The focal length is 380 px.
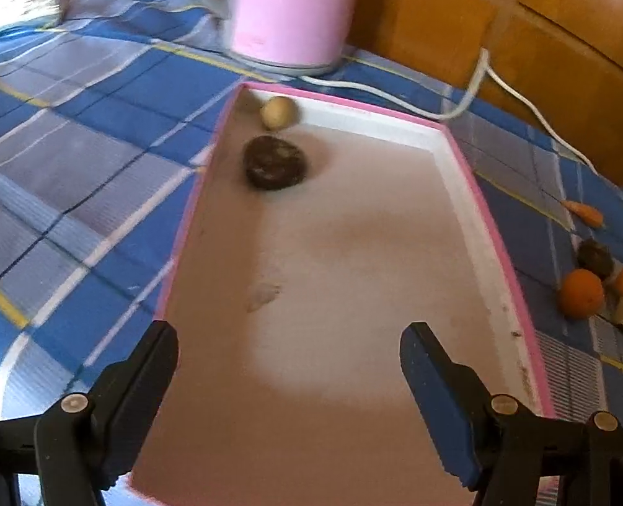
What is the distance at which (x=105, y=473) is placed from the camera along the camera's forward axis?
5.8 centimetres

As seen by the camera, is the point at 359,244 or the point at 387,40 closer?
the point at 359,244

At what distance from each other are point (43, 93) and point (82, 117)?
0.081 m

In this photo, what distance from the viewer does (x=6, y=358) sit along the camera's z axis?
136mm

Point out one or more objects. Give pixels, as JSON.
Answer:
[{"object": "pink tray", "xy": [496, 226]}]

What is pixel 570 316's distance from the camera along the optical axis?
24.4cm

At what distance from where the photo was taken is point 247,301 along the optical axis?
191mm

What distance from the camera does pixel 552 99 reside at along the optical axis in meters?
0.448

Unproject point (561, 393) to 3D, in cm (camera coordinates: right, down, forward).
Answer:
(16.5, 9.5, 20.0)

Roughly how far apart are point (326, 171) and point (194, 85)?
0.540 ft

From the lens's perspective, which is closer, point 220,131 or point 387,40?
point 220,131

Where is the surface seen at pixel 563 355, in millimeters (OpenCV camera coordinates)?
(181, 76, 223)

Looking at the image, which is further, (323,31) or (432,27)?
(432,27)

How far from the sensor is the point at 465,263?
24.5cm

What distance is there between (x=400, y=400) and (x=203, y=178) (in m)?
0.155

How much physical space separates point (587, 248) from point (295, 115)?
299 millimetres

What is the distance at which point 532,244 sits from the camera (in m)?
0.296

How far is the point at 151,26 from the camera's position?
0.423 meters
